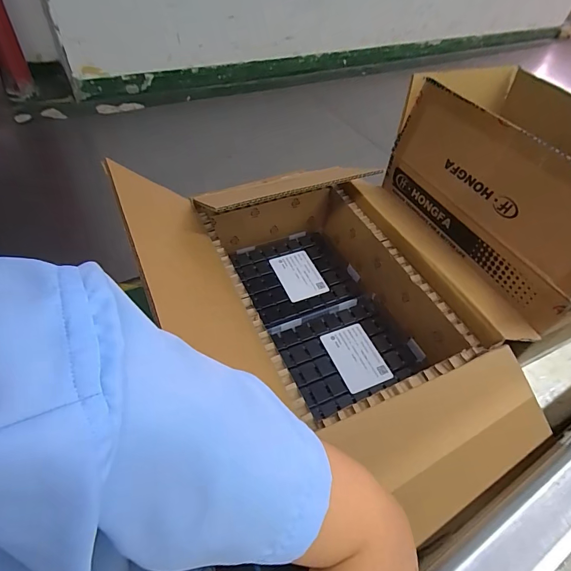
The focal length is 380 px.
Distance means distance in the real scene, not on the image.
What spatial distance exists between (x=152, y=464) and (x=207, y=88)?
2877 millimetres

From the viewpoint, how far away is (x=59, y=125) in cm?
224.7

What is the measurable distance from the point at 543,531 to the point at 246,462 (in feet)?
0.870

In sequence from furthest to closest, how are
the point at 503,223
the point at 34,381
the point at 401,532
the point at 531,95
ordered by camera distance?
1. the point at 531,95
2. the point at 503,223
3. the point at 401,532
4. the point at 34,381

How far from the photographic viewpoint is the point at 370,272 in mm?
646

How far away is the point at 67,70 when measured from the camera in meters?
2.248

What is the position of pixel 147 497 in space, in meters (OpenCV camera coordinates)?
(-0.057, 0.087, 0.162)

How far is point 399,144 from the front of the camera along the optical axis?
699 millimetres

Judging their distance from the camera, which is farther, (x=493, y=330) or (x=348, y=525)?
(x=493, y=330)

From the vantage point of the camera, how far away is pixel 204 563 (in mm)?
197

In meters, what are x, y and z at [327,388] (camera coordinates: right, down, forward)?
(0.059, 0.141, 0.529)

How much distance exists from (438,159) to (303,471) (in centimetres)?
58.2

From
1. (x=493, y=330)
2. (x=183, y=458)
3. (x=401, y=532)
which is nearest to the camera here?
(x=183, y=458)

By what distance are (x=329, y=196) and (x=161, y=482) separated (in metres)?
0.596

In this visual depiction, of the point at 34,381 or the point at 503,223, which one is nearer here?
the point at 34,381

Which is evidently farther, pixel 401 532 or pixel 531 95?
pixel 531 95

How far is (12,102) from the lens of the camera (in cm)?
228.5

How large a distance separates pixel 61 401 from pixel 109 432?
20mm

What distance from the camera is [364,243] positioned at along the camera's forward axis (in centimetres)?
65.0

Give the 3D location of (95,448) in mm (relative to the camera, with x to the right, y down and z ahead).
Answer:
(-65, 56, 134)

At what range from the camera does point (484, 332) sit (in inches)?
18.56

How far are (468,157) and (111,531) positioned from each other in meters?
0.632

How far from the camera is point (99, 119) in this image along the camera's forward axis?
2.288m
